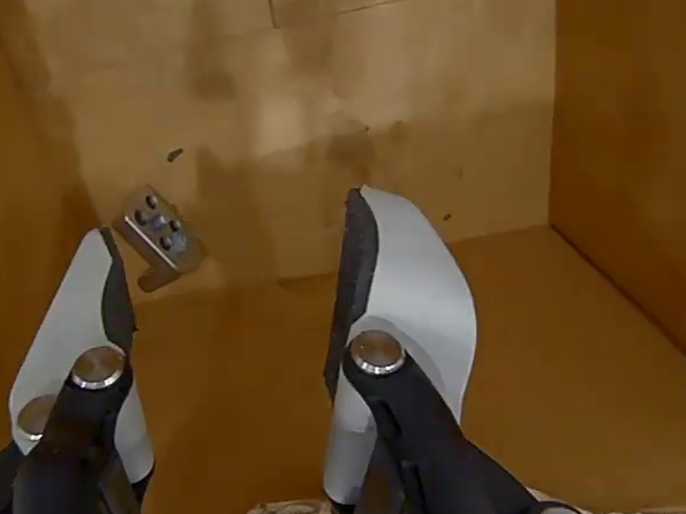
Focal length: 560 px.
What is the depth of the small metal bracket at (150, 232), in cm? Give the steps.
Physical span ≈ 4.4 cm
Opposite edges: (130, 197), (177, 279)
Apparent span = √((177 − 130)² + (279 − 197)²) = 95 px
Distance from the camera = focal length × physical span / apparent span = 560 × 4.4 / 95 = 25.9 cm
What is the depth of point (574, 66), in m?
0.216
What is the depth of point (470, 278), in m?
0.241
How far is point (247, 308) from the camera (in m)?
0.256
